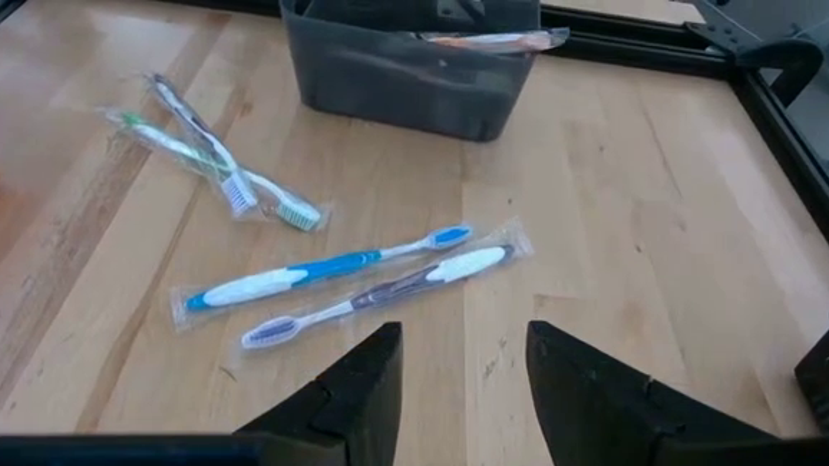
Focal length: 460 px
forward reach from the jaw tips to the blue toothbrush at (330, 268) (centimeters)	17.5
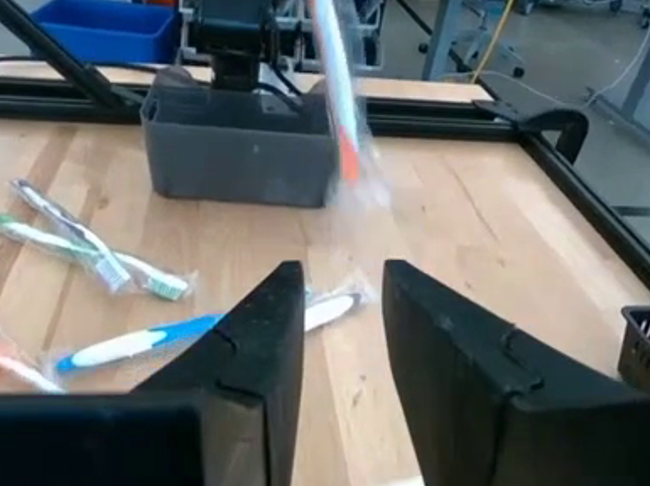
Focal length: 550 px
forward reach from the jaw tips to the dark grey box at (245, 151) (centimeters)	37.0
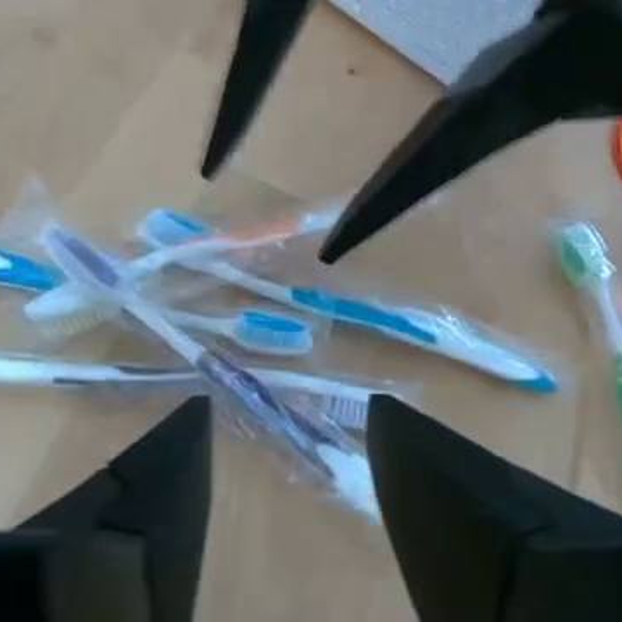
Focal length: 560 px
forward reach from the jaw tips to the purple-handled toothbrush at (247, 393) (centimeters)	8.9
